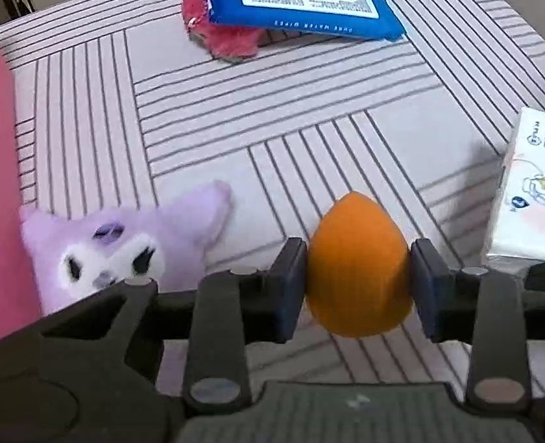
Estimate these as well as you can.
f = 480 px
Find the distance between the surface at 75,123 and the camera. Roughly 28.0 cm.
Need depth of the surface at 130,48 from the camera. Roughly 31.0 cm.
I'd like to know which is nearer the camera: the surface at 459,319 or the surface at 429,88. The surface at 459,319.
